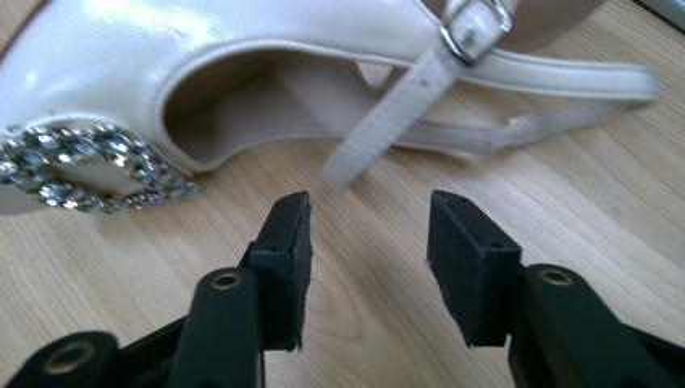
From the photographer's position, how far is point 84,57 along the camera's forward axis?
0.269 feet

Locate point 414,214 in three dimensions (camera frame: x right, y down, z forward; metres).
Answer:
(0.029, 0.008, 0.139)

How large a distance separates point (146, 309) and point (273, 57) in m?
0.112

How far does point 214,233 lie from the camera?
0.460 feet

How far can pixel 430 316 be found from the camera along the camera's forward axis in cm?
12.9

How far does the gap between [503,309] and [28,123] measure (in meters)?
0.117

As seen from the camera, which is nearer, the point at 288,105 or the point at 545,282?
the point at 545,282

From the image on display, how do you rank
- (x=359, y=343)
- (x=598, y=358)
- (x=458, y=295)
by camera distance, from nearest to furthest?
(x=598, y=358) < (x=458, y=295) < (x=359, y=343)

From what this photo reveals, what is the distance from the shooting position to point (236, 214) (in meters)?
0.142

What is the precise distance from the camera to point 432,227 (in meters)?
0.098

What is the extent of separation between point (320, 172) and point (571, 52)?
122 millimetres

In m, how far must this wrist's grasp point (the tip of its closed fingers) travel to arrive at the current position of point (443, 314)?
0.050

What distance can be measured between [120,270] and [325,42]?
119 mm

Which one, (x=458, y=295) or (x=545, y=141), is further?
(x=545, y=141)

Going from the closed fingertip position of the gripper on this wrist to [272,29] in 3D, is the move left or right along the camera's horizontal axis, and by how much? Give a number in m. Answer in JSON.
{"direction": "left", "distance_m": 0.026}

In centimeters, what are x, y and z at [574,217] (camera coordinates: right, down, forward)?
(9.0, 0.9, 13.5)

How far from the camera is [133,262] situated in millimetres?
139

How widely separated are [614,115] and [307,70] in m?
0.124

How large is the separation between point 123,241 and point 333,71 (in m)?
0.109

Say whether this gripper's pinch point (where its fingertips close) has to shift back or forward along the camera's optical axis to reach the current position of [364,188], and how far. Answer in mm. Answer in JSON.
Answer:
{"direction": "forward", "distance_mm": 30}

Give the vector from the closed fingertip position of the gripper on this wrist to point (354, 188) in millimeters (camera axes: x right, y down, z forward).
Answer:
(-4, -9, 30)

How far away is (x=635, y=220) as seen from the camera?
134mm

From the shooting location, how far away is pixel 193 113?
0.147 m

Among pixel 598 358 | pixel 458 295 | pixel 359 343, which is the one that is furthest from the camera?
pixel 359 343

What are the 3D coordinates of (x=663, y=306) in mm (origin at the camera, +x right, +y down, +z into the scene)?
(116, 41, 126)

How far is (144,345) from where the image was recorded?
6.1 centimetres

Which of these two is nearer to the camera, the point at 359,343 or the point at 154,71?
the point at 154,71
